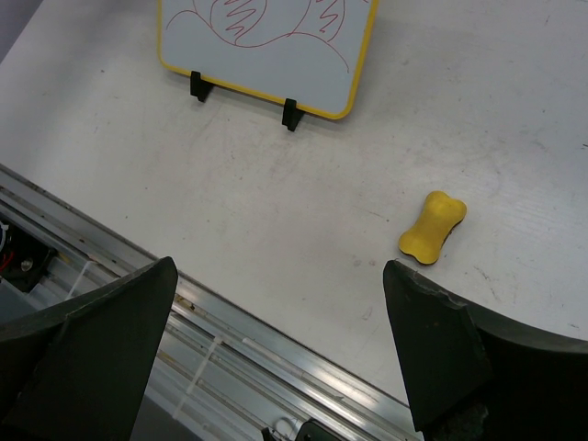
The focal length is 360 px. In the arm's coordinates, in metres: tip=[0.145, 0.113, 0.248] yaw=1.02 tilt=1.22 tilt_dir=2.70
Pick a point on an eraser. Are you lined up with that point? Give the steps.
Eraser: at (432, 227)
Going straight down, the gripper lands at: (355, 312)
Offset right in the picture ~ 0.082 m
Offset up in the picture ~ 0.077 m
Picture right, in the arm's axes = (cos(yaw), sin(yaw)) = (cos(1.02), sin(1.02)) = (0.523, 0.852)
Picture up, in the arm's axes = (-sin(yaw), cos(yaw)) = (-0.852, 0.523)
Move = offset right * picture right + offset up * picture up = 0.082 * (0.523, 0.852) + 0.077 * (-0.852, 0.523) = (-0.023, 0.110) m
Goal = tip + move = (0.145, 0.113) + (-0.023, 0.110) = (0.122, 0.223) m
Distance to move = sqrt((-0.023)**2 + 0.110**2) = 0.112 m
Lined up (within 0.02 m)? 0.112 >= 0.02, so no
